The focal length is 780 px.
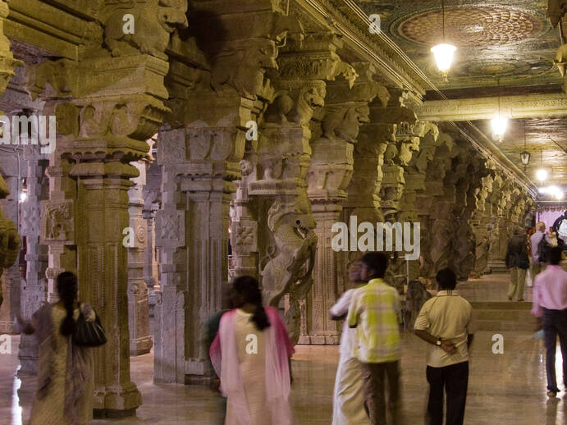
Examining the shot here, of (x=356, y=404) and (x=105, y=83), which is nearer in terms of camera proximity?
(x=356, y=404)

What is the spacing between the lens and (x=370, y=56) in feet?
43.4

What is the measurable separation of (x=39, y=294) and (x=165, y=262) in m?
2.79

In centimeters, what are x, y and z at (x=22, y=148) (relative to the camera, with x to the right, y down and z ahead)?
(-414, -99, 1319)

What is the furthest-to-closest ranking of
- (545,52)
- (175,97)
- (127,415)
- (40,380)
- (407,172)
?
(407,172) > (545,52) > (175,97) > (127,415) > (40,380)

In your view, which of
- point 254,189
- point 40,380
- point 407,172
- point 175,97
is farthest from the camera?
point 407,172

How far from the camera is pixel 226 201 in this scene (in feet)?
32.9

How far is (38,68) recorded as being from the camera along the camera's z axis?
25.8ft

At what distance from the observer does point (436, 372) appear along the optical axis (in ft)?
20.1

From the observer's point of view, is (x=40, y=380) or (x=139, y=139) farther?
(x=139, y=139)

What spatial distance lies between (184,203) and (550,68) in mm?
8875

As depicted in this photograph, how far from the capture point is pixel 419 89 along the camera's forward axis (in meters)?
16.5

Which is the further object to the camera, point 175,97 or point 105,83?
point 175,97

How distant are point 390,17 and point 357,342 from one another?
744cm

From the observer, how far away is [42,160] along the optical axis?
38.7ft

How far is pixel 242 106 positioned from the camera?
972 cm

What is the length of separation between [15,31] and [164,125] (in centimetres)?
307

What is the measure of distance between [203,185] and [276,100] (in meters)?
2.01

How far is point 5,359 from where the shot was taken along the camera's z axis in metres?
12.5

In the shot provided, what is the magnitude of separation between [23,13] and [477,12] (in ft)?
23.0

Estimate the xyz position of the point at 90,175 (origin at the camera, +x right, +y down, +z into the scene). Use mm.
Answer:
(-1894, -348, 8067)

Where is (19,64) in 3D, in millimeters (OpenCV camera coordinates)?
(-1978, -1106, 6289)

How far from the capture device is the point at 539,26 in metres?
12.5
